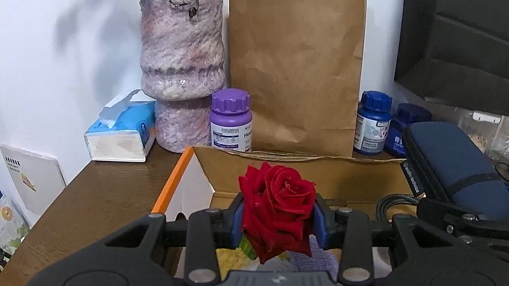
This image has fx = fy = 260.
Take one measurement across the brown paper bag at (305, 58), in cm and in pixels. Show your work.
Physical size: about 20.0 cm
Edge pixels: (230, 52), (361, 63)
Size in the image = sqrt((361 - 230)^2 + (63 - 52)^2) = 131 px
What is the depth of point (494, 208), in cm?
11.0
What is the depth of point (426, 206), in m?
0.138
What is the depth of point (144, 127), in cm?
36.2
